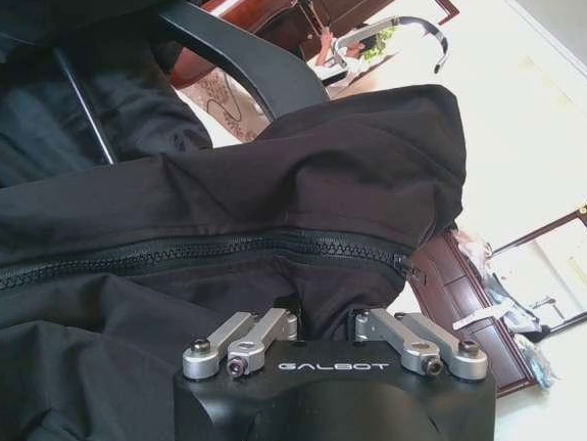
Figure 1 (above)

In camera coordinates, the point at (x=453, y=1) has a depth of four hundred seventeen centimetres.
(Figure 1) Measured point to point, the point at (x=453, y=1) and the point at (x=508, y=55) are ninety-nine centimetres apart.
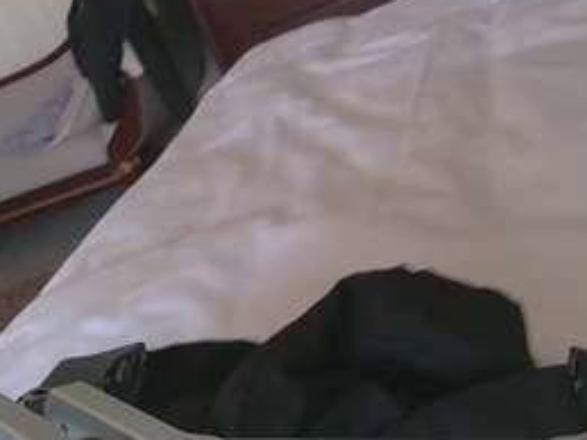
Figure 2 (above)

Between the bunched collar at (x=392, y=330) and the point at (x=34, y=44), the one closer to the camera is the bunched collar at (x=392, y=330).
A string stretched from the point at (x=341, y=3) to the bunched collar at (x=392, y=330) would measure two hundred eighty centimetres.
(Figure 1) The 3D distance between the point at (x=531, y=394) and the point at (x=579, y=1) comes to two hundred eighty-seven centimetres.
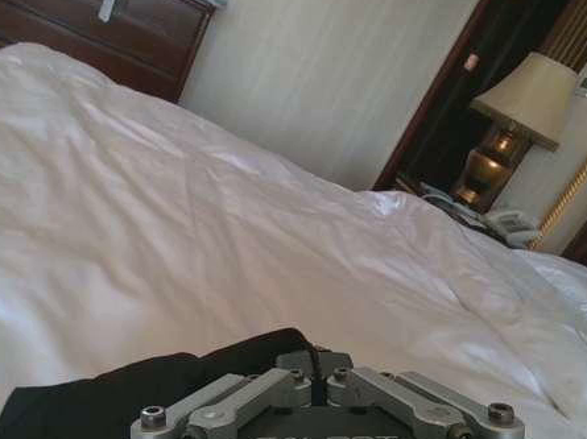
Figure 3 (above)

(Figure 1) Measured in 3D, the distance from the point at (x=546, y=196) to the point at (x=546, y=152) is thirty-nine centimetres.
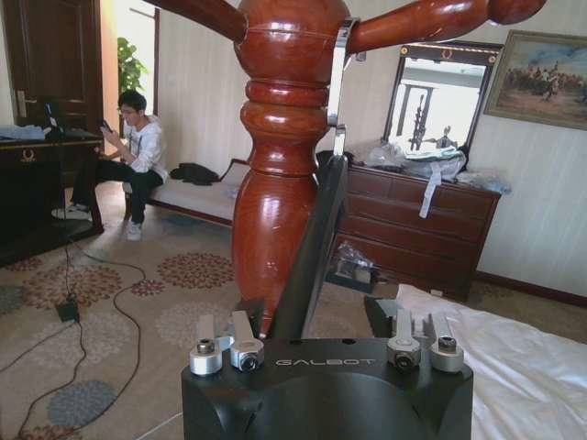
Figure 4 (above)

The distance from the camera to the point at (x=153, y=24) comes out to three hundred sixty centimetres.
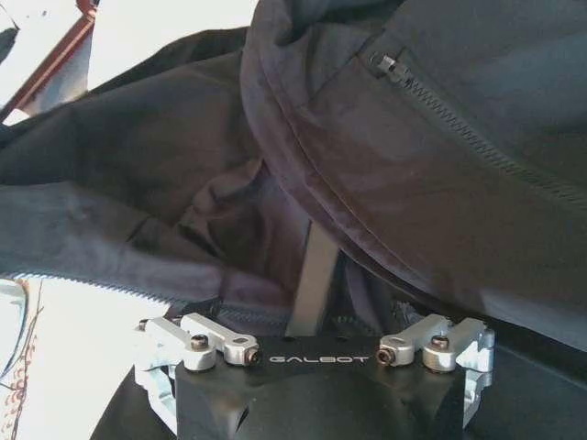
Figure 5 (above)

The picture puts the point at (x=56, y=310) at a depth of forty-one centimetres.
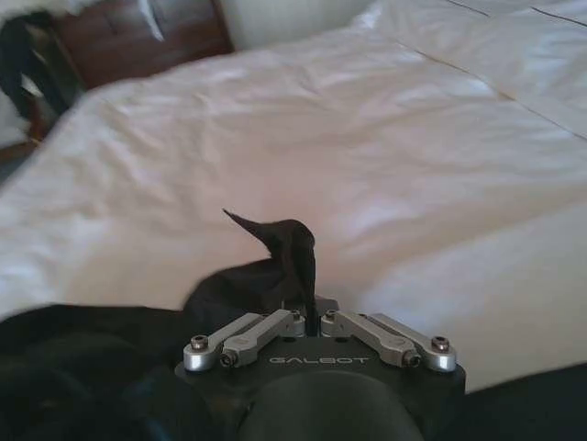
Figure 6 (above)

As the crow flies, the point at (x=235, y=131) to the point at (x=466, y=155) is forty-six centimetres.
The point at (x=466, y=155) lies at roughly forty-eight centimetres from the camera.
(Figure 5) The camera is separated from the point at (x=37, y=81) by two hundred seventy-nine centimetres.
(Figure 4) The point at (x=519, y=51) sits two hundred seventy centimetres from the camera.
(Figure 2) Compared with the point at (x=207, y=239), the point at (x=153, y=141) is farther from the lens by two hundred forty-nine centimetres.
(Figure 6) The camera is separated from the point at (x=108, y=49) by two hundred fifty-four centimetres.
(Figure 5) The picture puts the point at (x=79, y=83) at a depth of two hundred eighty-four centimetres.
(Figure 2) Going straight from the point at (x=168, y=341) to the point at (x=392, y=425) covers thirty-two centimetres.
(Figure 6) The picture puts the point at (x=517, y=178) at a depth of forty-three centimetres.
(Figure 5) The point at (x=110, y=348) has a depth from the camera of thirty-three centimetres.
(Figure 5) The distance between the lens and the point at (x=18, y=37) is two hundred eighty-one centimetres.
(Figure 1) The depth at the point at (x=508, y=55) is three hundred sixty-seven centimetres.
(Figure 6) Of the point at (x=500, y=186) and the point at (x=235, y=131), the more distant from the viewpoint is the point at (x=235, y=131).
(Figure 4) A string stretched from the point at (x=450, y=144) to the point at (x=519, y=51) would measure eighty-one centimetres.
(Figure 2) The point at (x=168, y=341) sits sixty-seven centimetres from the camera.
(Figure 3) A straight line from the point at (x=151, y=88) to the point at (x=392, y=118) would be one hundred seventy-two centimetres long.
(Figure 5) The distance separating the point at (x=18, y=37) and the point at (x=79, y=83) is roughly fifty-eight centimetres.
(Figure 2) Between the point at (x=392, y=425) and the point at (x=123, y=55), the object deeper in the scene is the point at (x=123, y=55).
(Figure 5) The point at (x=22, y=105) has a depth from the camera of three hundred five centimetres.
